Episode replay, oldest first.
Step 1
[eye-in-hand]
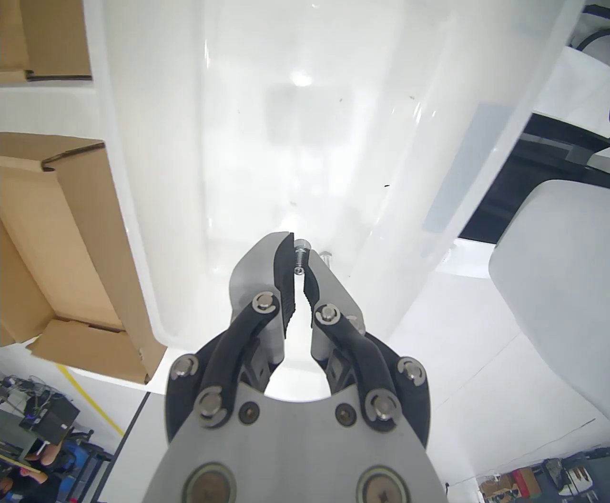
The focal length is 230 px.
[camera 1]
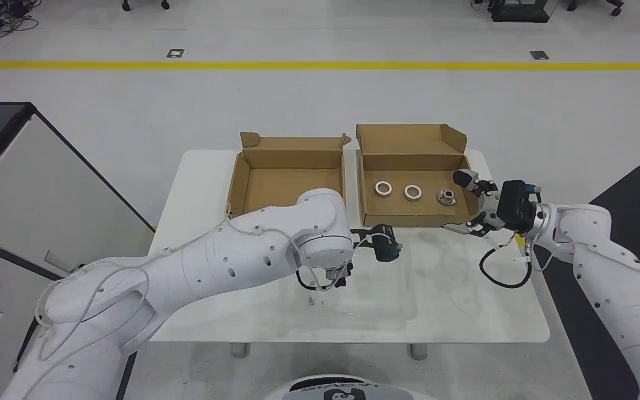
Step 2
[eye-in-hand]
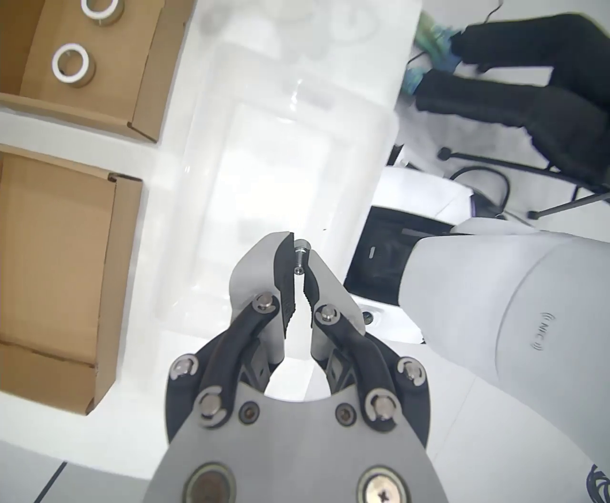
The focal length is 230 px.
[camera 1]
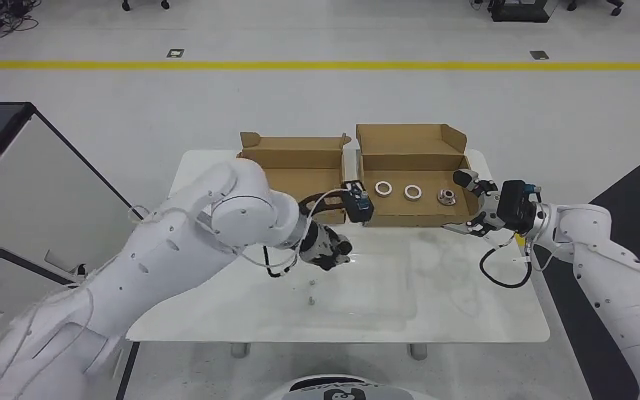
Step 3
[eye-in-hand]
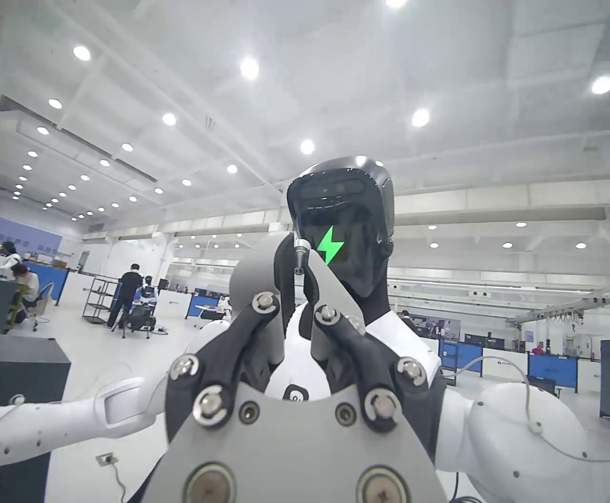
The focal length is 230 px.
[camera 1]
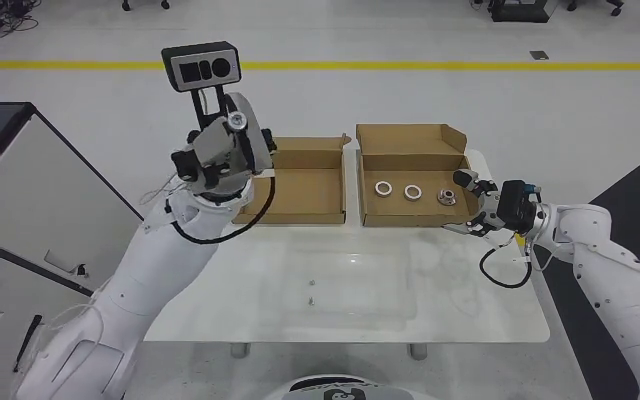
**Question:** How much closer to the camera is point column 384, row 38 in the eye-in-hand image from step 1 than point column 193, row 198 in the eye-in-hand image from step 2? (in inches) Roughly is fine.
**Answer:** 6 in

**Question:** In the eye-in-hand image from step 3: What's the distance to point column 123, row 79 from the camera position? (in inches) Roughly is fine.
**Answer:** 157 in

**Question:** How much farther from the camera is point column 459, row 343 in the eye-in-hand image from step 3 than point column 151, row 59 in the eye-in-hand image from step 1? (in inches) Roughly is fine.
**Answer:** 247 in

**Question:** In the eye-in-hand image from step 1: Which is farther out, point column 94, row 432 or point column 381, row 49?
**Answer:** point column 94, row 432

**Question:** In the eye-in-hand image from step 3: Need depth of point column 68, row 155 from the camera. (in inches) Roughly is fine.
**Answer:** 225 in

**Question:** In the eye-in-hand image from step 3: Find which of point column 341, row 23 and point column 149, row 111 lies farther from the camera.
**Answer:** point column 149, row 111

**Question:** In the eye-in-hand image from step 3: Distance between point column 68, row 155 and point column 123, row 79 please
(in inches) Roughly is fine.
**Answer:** 136 in

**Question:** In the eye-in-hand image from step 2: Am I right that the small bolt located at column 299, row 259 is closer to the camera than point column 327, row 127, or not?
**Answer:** yep

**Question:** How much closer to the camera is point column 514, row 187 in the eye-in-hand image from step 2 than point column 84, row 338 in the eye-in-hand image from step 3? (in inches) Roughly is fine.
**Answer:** 97 in

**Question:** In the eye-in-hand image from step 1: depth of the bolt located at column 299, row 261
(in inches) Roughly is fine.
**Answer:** 5 in

